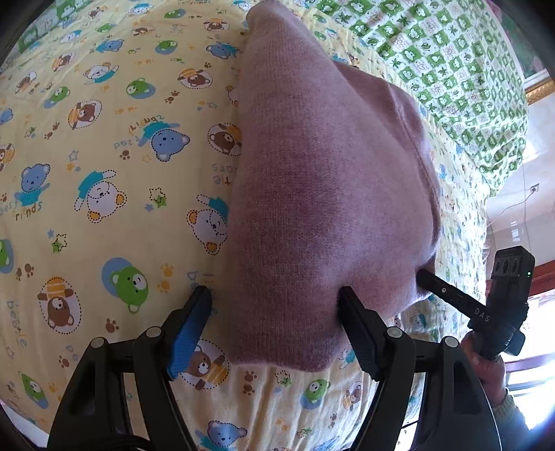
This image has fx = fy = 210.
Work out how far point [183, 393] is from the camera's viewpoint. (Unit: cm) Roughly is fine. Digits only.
9
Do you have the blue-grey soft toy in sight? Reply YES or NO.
NO
